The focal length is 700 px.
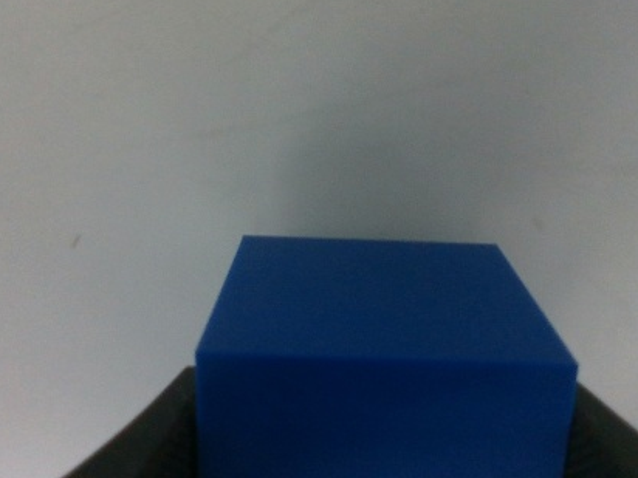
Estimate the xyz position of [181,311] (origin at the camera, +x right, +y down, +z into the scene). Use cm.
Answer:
(-3.2, 1.7, 16.2)

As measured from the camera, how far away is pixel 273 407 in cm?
9.4

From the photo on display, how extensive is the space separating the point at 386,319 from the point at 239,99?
6.6 cm

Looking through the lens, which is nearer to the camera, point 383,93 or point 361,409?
point 361,409

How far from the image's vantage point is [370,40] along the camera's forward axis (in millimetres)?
144

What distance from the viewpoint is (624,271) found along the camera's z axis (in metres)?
0.16

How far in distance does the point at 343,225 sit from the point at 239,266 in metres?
0.04

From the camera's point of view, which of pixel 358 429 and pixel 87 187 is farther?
pixel 87 187

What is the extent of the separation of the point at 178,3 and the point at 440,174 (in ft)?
0.21

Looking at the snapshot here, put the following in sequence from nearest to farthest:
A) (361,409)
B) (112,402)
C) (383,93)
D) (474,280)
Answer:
1. (361,409)
2. (474,280)
3. (383,93)
4. (112,402)

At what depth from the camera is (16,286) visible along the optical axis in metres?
0.16

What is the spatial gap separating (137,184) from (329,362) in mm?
79

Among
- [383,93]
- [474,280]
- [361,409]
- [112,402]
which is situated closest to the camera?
[361,409]

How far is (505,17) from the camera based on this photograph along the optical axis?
5.63 inches

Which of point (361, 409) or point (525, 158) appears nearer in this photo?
point (361, 409)

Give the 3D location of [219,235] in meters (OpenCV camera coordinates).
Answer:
(-0.022, -0.001, 0.157)

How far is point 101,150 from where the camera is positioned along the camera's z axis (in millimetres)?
151

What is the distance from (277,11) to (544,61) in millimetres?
56

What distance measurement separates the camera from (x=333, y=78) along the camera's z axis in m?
0.15

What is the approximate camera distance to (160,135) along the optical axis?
0.15 metres

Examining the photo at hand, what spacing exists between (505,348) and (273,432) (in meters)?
0.03

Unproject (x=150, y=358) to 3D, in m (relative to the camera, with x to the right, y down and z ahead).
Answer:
(-0.040, 0.028, 0.166)

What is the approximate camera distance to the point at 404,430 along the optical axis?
95mm
